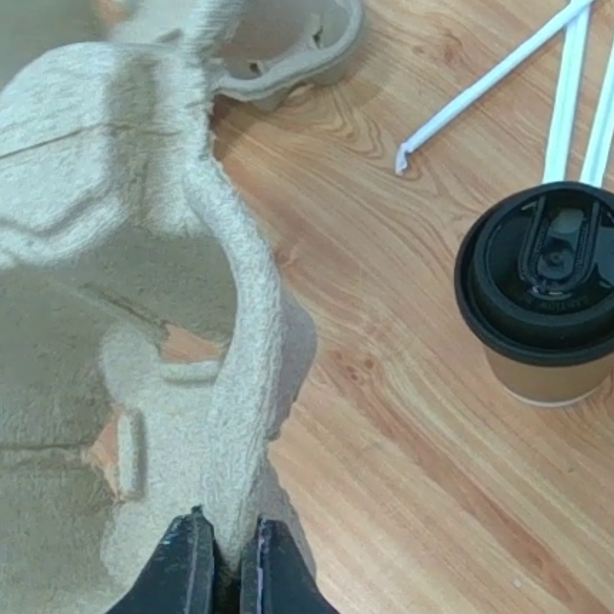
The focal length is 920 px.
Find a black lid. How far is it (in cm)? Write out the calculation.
Position in the image: (561, 247)
Opposite edges: (535, 189), (584, 362)
Size in the image = √((584 − 535)² + (362 − 189)²) = 180 px
True size ≈ 8.3 cm
Distance = focal length × true size ÷ size in the image = 920 × 8.3 ÷ 180 = 42.4 cm
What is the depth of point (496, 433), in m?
0.489
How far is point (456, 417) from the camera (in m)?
0.498
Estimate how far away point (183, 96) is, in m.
0.150
